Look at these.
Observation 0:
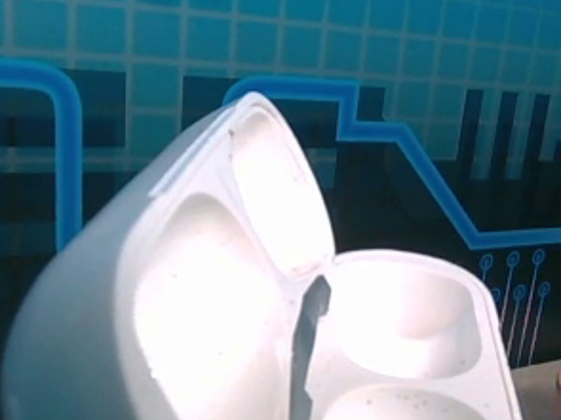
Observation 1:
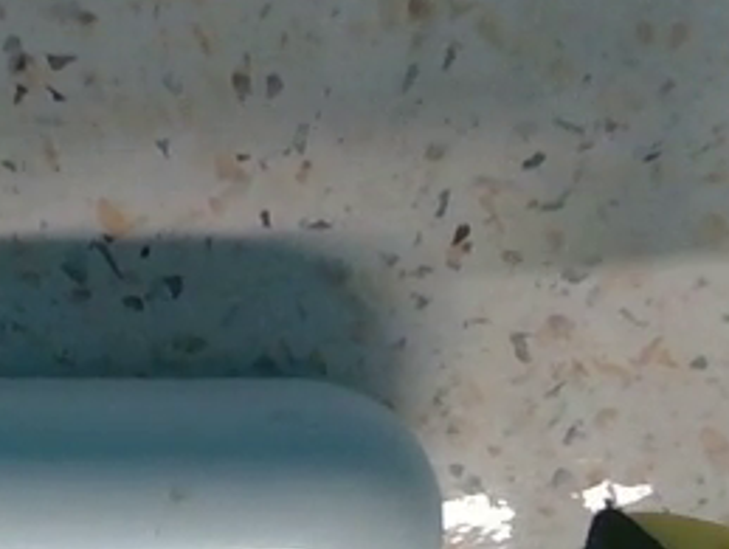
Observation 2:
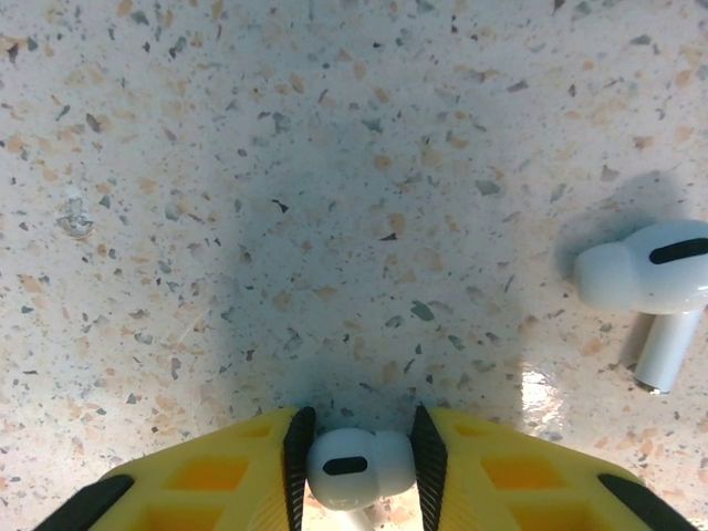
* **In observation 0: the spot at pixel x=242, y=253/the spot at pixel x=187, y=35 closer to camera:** The spot at pixel x=242, y=253
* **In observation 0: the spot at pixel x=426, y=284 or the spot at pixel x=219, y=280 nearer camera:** The spot at pixel x=219, y=280
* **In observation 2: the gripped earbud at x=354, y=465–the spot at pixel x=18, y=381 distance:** 0.079 m
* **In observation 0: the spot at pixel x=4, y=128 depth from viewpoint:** 0.507 m
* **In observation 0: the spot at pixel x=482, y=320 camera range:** 0.081 m
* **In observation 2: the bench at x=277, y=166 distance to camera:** 0.081 m
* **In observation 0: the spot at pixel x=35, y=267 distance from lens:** 0.538 m
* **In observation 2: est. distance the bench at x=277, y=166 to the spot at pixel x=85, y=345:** 0.059 m
